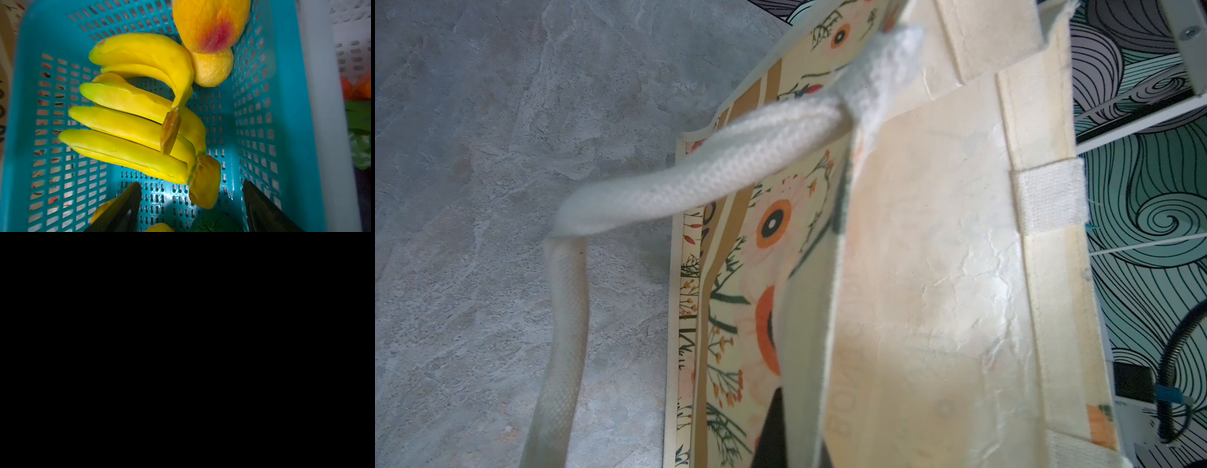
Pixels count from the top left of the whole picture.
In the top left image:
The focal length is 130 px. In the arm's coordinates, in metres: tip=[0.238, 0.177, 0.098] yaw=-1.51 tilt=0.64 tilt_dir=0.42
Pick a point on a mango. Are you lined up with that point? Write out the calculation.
Mango: pixel (209, 24)
Spot straight below the gripper: (192, 182)
Gap right in the image ≈ 0.019 m
Gap up in the image ≈ 0.111 m
Image right, in the arm's axes = (cos(yaw), sin(yaw)) = (cos(-1.51), sin(-1.51)) = (0.061, -0.998)
Image up, in the arm's axes = (-sin(yaw), cos(yaw)) = (0.998, 0.061)
Move = gap right × image right + gap up × image up = 0.019 × (0.061, -0.998) + 0.111 × (0.998, 0.061) = (0.112, -0.012) m
New position = tip + move = (0.238, 0.177) + (0.112, -0.012) = (0.350, 0.165) m
Length of the move = √(0.112² + (-0.012)²) = 0.113 m
Lined up (within 0.02 m)? 0.113 ≥ 0.02, so no
